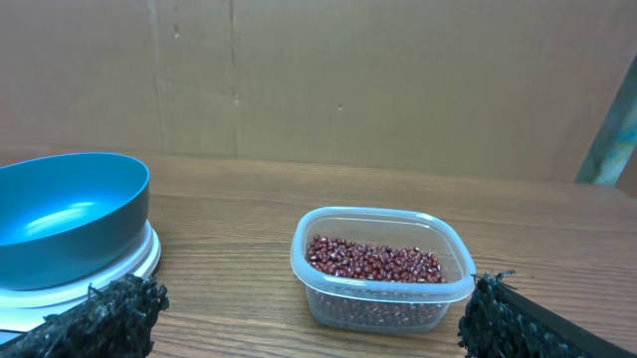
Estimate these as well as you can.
Left or right of the gripper: the teal bowl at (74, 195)? left
Along the direction of approach, how far does the teal bowl lie ahead of the tips (cm)? Roughly is fine. Just the number. 25
